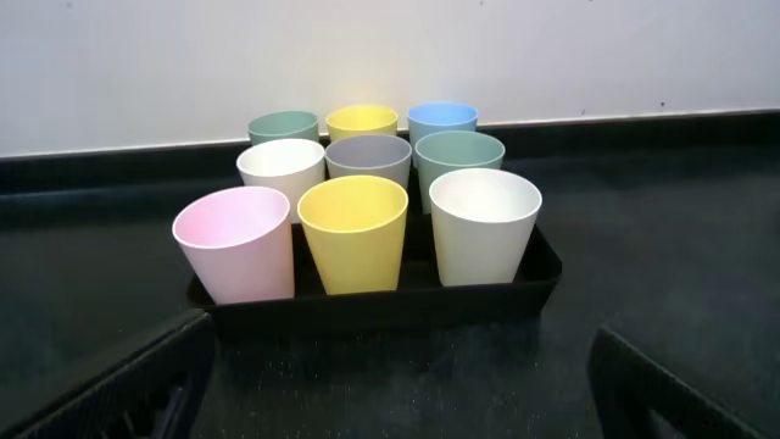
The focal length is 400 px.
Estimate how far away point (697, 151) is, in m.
0.519
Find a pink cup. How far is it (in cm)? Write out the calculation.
Pixel: (232, 227)
Endpoints: (228, 189), (237, 301)
Span in pixels = √((237 - 228)² + (301 - 189)²) = 112 px
True span ≈ 8.1 cm
Distance from the camera = focal length · true span / span in pixels = 400 · 8.1 / 112 = 28.9 cm
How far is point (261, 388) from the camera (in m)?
0.249
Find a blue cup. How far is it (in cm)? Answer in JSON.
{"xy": [451, 111], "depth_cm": 44.4}
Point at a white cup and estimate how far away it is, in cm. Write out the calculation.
Pixel: (485, 200)
Endpoints: (484, 169), (490, 283)
Span in pixels = √((490 - 484)² + (283 - 169)²) = 114 px
True span ≈ 8.3 cm
Distance from the camera = focal length · true span / span in pixels = 400 · 8.3 / 114 = 29.1 cm
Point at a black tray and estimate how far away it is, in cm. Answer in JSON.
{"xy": [427, 305], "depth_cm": 26.6}
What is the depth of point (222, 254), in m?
0.232
